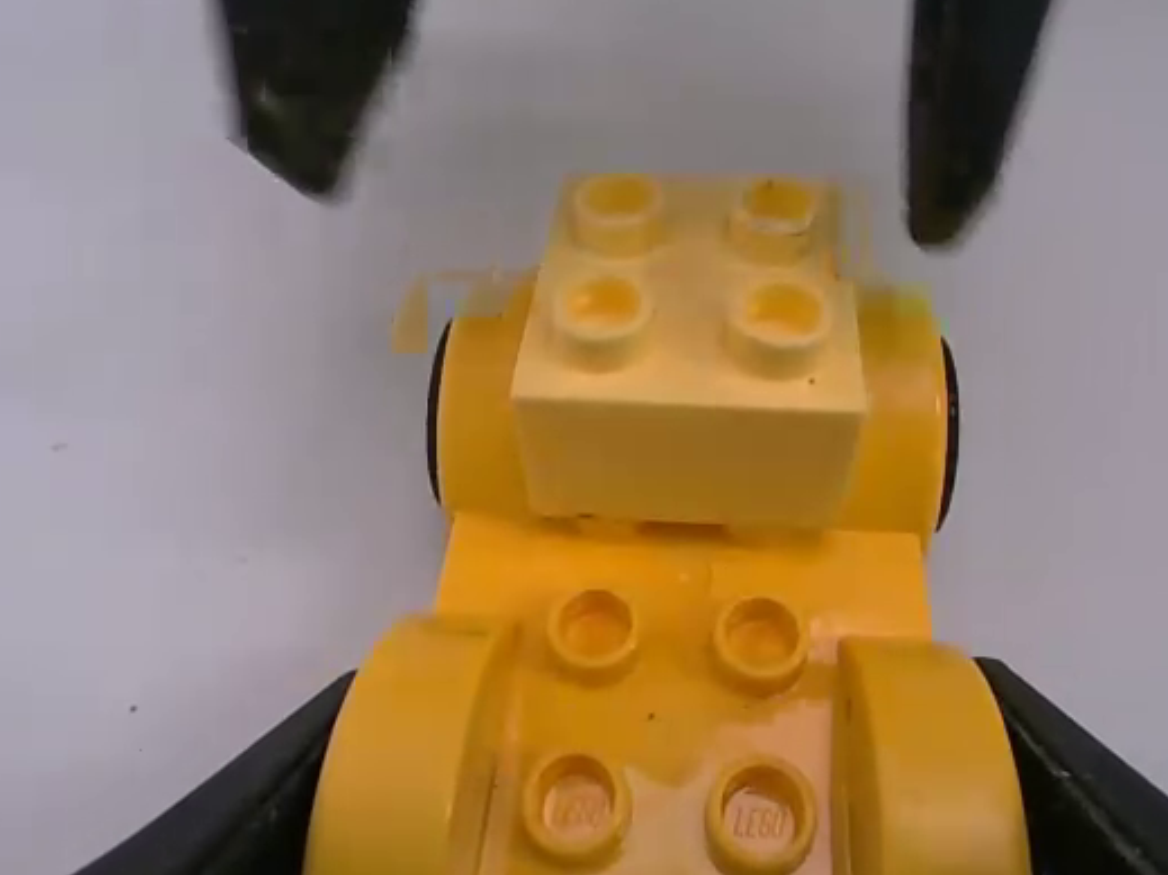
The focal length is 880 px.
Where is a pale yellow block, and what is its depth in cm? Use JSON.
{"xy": [689, 441], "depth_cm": 8.4}
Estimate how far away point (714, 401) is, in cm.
8.0
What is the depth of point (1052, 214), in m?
0.158
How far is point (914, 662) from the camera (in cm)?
8.0
